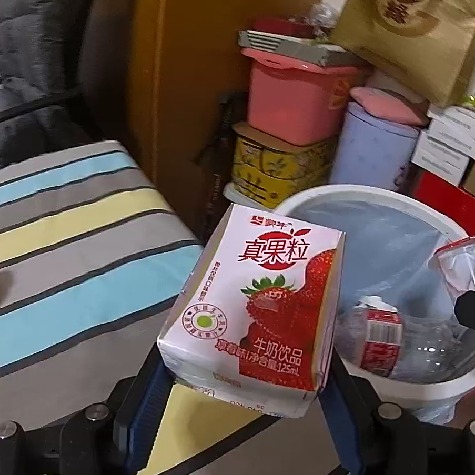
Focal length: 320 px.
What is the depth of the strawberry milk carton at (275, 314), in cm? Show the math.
Actual span ≈ 5.1 cm
Edges: (182, 289), (332, 330)
Span in the image = √((332 − 182)² + (330 − 289)²) = 156 px
Depth = focal length × actual span / span in the image = 320 × 5.1 / 156 = 10.5 cm
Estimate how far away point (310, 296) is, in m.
0.107
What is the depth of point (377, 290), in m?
0.371
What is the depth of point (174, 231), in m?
0.281
